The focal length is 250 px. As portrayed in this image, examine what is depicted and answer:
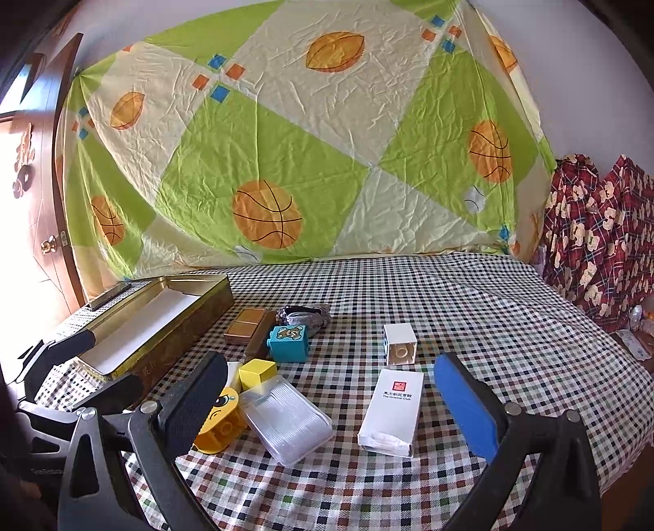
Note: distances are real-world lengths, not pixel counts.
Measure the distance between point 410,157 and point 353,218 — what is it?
18.7cm

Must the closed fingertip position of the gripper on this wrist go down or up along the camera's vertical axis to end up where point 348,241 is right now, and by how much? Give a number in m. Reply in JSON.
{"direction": "up", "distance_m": 0.125}

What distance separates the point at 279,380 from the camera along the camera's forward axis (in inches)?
8.71

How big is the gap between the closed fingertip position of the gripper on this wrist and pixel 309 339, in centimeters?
19.2

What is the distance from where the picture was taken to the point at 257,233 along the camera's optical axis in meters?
0.54

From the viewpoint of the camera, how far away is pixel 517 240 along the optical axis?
0.51m

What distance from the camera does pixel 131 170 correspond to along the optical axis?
0.46 metres

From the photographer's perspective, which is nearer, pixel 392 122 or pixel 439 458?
pixel 439 458

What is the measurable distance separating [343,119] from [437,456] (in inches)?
22.19

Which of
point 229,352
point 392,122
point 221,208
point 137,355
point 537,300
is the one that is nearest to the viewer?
point 137,355

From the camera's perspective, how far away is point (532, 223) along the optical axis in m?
0.53

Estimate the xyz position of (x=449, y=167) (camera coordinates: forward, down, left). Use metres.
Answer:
(0.479, -0.257, -0.270)

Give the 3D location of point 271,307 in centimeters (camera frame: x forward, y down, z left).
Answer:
(40.8, 4.3, 9.7)

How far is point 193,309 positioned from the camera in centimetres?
31.9

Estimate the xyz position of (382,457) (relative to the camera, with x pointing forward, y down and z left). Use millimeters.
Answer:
(157, 137, -41)

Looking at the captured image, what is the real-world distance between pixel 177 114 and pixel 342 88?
391 millimetres

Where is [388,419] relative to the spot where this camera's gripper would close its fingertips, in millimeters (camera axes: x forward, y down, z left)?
(36, 67, -43)

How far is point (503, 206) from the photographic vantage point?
0.49 m

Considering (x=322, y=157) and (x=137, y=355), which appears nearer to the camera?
(x=137, y=355)

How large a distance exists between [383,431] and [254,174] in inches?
20.31

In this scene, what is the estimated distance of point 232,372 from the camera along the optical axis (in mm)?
233

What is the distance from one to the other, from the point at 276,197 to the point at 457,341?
0.44m

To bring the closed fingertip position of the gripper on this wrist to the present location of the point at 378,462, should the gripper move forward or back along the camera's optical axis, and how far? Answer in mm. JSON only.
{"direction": "forward", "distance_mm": 23}

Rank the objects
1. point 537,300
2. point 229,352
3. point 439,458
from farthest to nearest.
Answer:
point 537,300 → point 229,352 → point 439,458

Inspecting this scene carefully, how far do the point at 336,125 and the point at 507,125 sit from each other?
0.44 metres

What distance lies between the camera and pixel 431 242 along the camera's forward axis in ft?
1.79

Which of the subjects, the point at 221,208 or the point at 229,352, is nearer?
the point at 229,352
